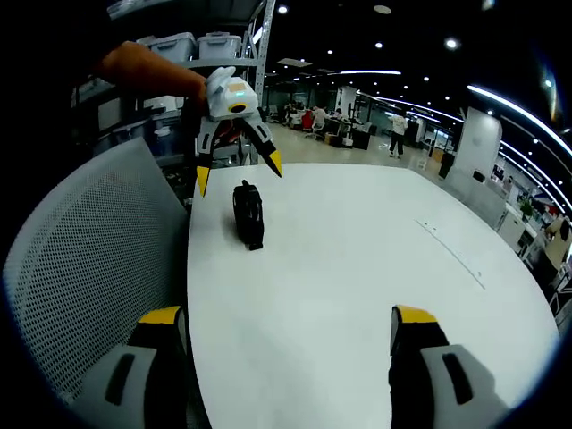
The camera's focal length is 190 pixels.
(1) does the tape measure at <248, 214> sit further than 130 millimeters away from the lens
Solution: yep
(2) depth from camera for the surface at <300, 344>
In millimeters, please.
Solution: 193 millimeters
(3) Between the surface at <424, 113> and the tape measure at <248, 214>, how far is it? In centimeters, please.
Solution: 731.2 centimeters
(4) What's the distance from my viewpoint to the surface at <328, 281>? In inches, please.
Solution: 10.9 inches
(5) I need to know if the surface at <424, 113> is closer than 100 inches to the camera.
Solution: nope
